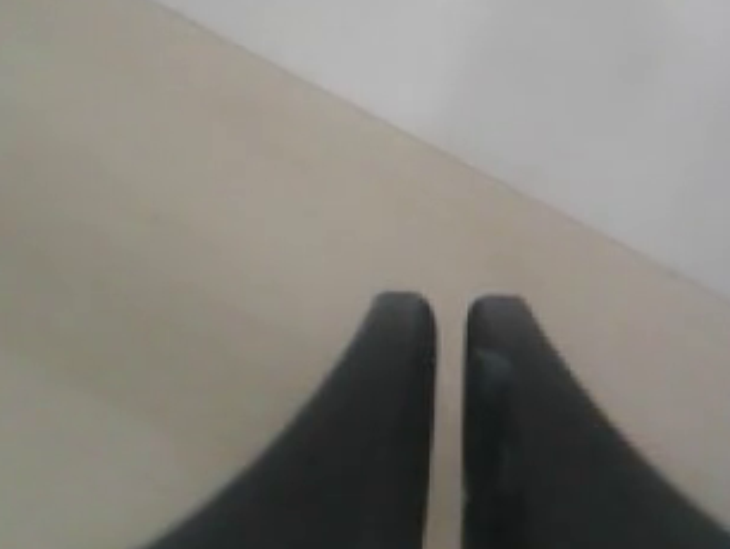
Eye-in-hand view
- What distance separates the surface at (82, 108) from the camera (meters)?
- 0.539 m.
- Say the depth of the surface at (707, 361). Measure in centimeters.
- 59.8 cm.
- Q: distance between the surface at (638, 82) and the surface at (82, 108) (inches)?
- 11.0 in.
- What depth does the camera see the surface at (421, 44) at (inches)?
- 24.5 in.
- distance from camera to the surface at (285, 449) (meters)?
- 0.086 m.
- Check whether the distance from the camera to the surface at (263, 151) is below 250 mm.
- No.
